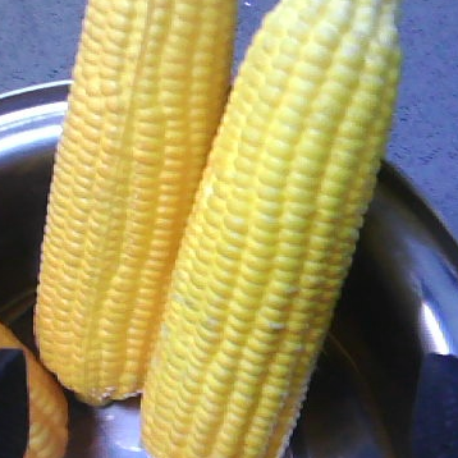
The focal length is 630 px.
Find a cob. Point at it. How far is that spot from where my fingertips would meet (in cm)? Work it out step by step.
Where the fingertips would meet: pixel (229, 398), depth ≈ 12.0 cm
Cob: pixel (288, 179), depth ≈ 15.6 cm
Forward = object depth - fingertip depth = 15.6 - 12.0 = 3.6 cm
Right of the fingertips ≈ 1.5 cm
Down from the fingertips ≈ -4.5 cm
Distance = sqrt(forward^2 + right^2 + down^2) = sqrt(3.6^2 + 1.5^2 + (-4.5)^2) = 6.0 cm
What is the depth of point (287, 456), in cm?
21.9
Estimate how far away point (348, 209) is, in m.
0.162
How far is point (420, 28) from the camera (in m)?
0.432
